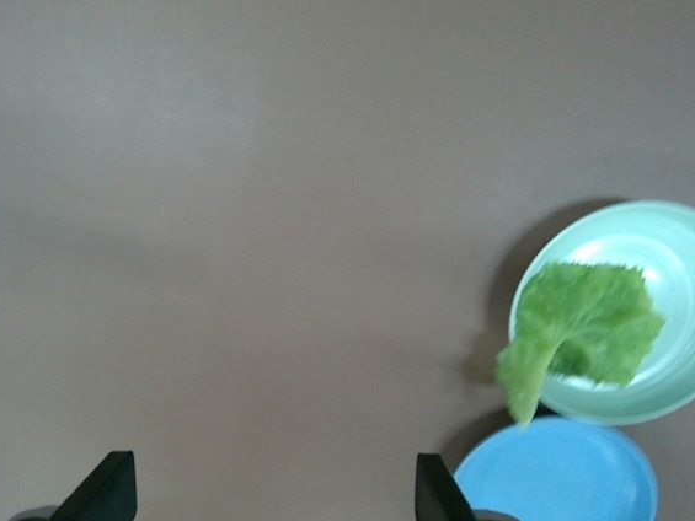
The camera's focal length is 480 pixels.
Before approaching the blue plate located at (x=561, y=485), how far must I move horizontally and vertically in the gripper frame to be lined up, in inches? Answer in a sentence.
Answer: Aligning the claw with the blue plate located at (x=561, y=485) in gripper coordinates takes 10.4 inches to the right and 5.8 inches down.
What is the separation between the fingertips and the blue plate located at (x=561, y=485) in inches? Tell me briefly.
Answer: approx 16.5 inches
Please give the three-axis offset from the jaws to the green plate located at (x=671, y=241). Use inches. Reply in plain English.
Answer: Looks like 12.6 inches to the right, 3.6 inches up and 9.7 inches forward.
